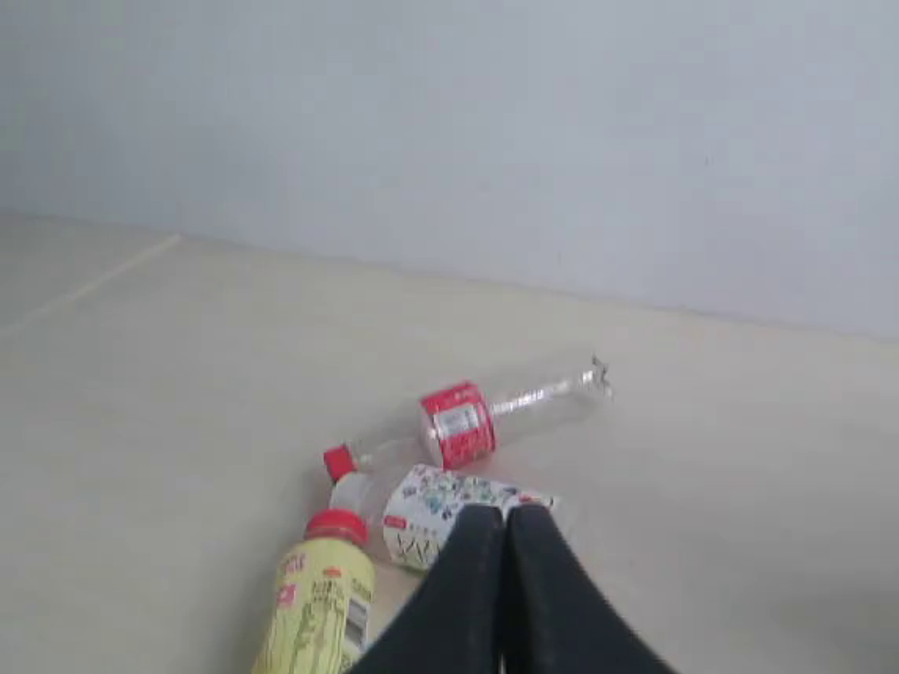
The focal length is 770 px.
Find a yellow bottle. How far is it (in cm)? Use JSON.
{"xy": [316, 640], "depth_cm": 43.3}
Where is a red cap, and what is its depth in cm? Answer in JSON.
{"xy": [337, 522], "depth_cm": 52.0}
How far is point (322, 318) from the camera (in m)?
0.870
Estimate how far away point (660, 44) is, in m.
0.662
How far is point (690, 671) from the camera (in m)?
0.455
